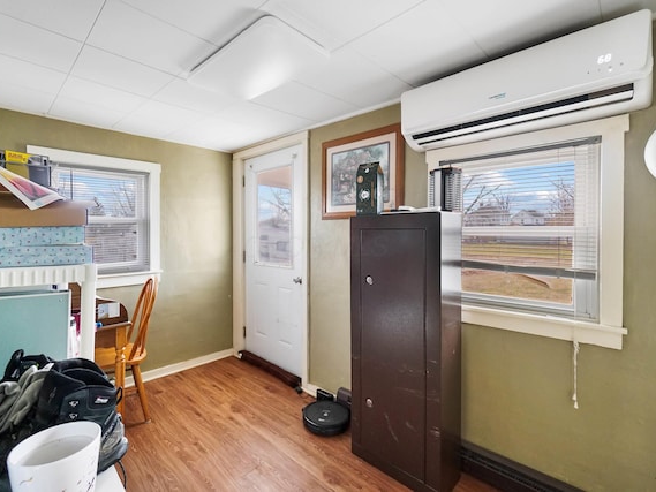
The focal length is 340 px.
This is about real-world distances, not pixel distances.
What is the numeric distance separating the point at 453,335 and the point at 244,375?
2.19m

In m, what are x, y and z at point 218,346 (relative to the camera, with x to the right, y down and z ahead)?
(-1.18, 1.08, 3.65)

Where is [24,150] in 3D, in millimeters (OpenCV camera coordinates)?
(-2241, -706, 2459)

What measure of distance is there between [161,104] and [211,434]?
2.30m

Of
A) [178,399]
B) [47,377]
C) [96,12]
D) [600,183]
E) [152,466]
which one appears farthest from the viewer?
[178,399]

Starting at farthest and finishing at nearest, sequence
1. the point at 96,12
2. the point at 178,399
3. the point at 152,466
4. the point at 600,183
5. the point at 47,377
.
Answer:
the point at 178,399 → the point at 152,466 → the point at 600,183 → the point at 96,12 → the point at 47,377

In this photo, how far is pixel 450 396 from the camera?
1.86m

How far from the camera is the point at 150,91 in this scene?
212cm

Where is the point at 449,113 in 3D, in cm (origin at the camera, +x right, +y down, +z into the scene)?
(63, -69, 181)

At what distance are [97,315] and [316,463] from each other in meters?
1.86

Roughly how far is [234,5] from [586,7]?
54.0 inches

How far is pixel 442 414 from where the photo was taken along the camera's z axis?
1.77 meters

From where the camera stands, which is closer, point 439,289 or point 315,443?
point 439,289

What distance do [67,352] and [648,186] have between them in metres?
2.35

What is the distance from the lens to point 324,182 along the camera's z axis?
9.17 feet

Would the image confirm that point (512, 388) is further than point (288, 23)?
Yes

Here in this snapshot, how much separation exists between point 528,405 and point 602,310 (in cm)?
62

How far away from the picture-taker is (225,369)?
11.2ft

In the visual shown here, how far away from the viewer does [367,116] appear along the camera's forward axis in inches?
98.9

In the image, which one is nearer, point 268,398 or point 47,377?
point 47,377

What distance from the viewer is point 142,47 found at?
5.30 feet

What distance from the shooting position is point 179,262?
333 cm

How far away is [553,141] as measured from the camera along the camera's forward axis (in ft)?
5.70
